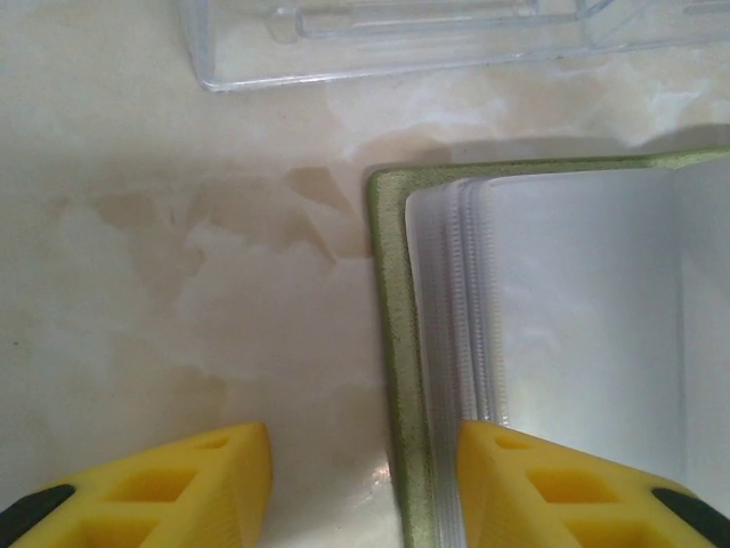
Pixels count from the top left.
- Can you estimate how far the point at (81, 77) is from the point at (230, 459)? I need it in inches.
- The direct distance between the point at (230, 459) and the point at (81, 77) works out to 2.8in.
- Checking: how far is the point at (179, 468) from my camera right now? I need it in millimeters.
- The range from the camera to the point at (179, 468) is 70mm.
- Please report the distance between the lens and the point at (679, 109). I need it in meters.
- The point at (679, 109) appears at a camera distance of 0.133m.
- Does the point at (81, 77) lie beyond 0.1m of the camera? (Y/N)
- N.
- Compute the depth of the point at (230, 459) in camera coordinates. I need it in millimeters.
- In this image, the depth of the point at (230, 459) is roughly 72mm.
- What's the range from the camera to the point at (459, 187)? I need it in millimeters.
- Along the camera's viewing axis, the point at (459, 187) is 94mm out.
